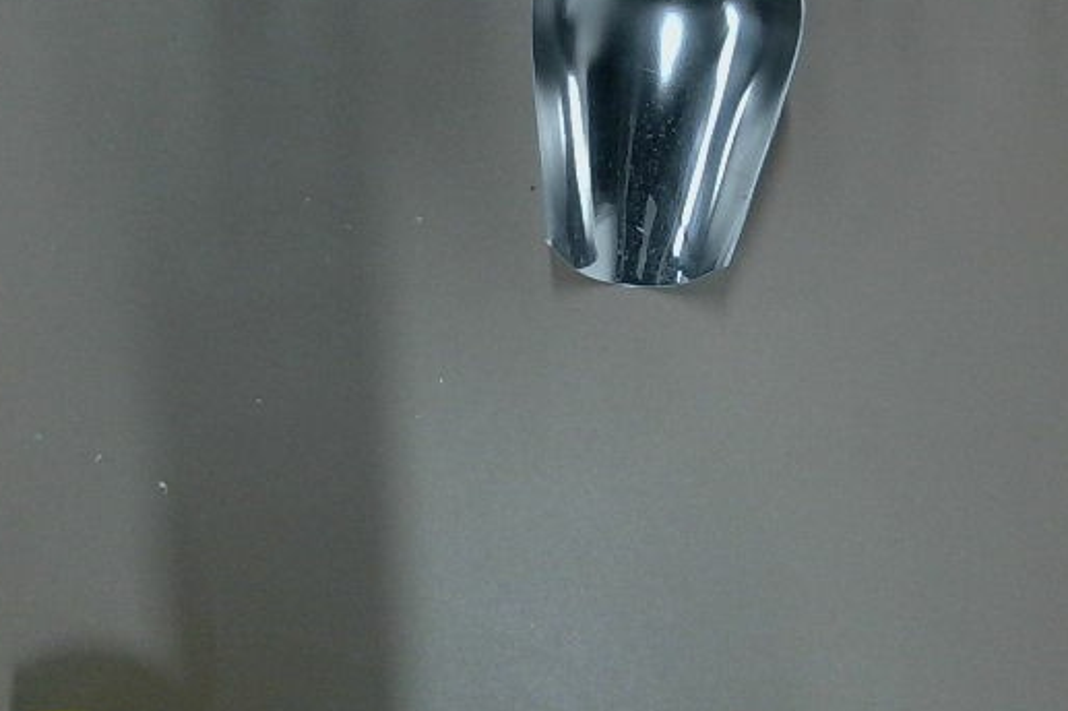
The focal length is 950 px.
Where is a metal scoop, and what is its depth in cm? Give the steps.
Location: (668, 3)
Edge pixels: (534, 27), (800, 27)
Apparent span = 800 - 534 = 266 px
True span ≈ 9.4 cm
Depth = focal length * true span / apparent span = 950 * 9.4 / 266 = 33.6 cm
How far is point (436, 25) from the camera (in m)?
0.37
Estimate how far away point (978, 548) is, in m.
0.38
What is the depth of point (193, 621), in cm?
36.7
